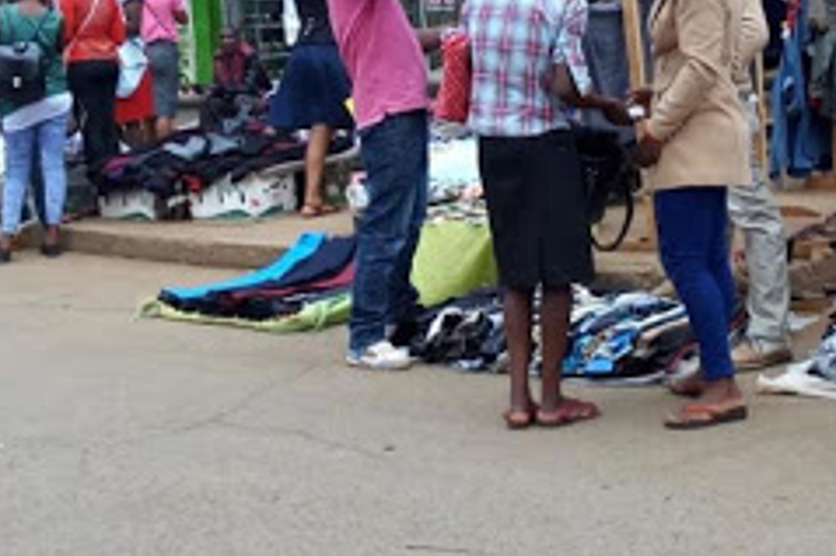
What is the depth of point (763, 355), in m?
6.83
